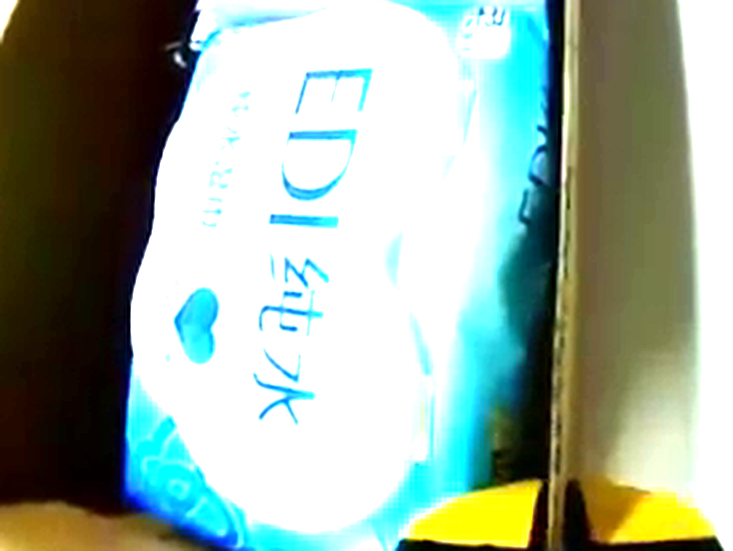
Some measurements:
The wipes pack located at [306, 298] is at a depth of 0.109 meters.
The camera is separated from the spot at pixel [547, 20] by 0.115 meters.
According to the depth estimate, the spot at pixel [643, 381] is 0.138 meters from the camera.
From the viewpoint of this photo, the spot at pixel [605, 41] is 0.156 meters away.
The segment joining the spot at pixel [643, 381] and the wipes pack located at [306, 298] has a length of 0.093 meters.
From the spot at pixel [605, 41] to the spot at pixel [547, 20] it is 0.055 meters.
